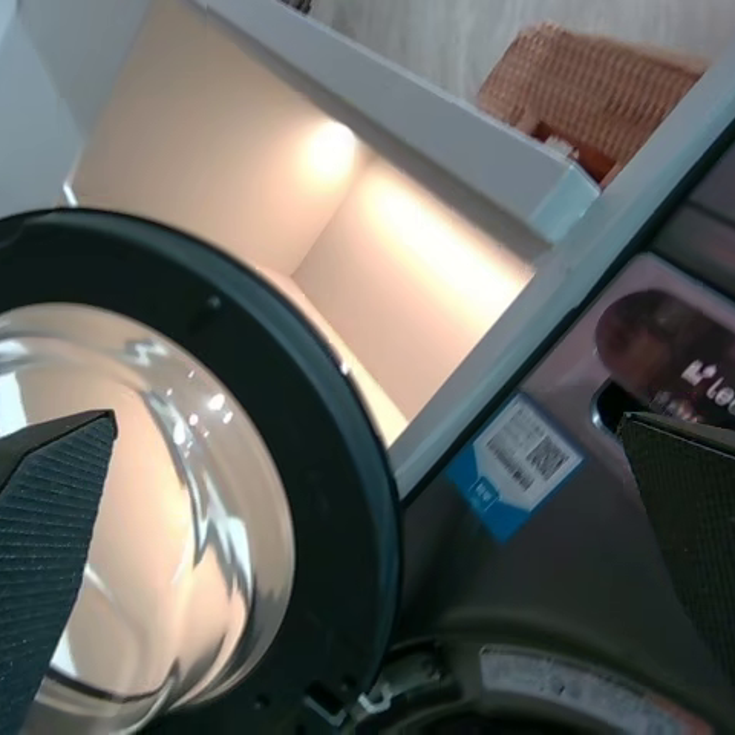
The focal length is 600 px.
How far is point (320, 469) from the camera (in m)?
0.338
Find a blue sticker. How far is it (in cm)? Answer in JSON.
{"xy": [513, 466], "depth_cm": 36.9}
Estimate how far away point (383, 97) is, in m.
0.437
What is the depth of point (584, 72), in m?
0.550
